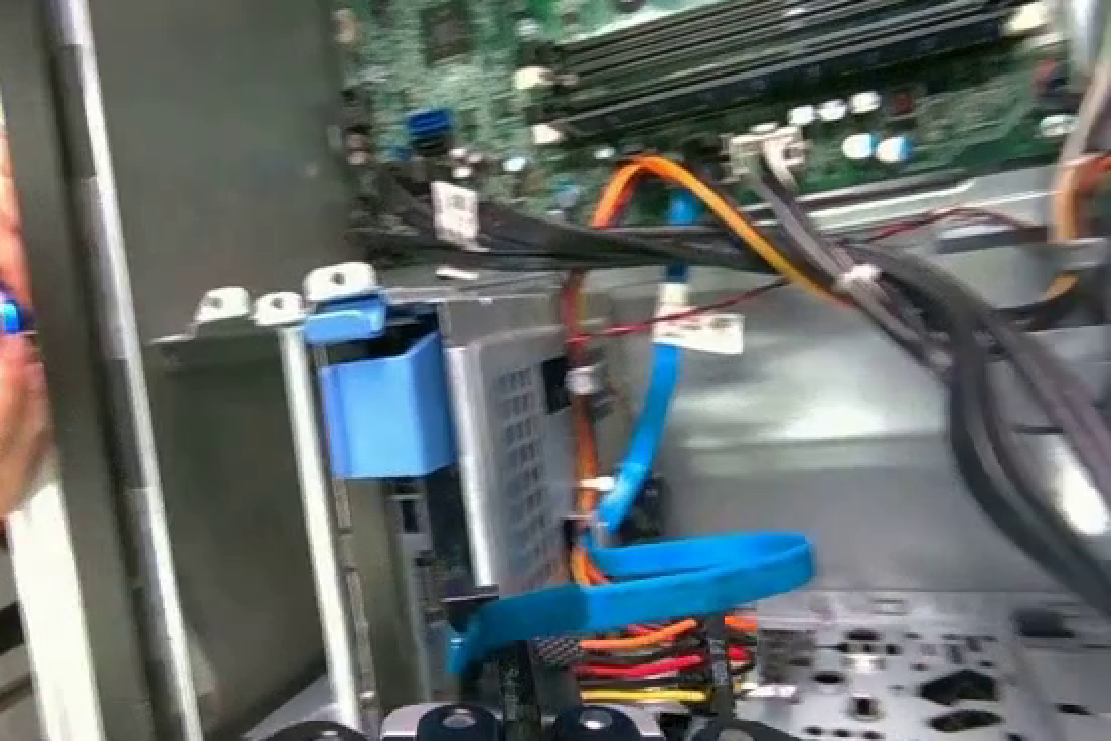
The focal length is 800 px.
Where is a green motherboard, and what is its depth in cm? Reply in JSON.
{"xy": [649, 9], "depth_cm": 27.9}
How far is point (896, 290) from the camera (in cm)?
20.8
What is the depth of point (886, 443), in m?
0.276
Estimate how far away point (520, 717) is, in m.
0.135
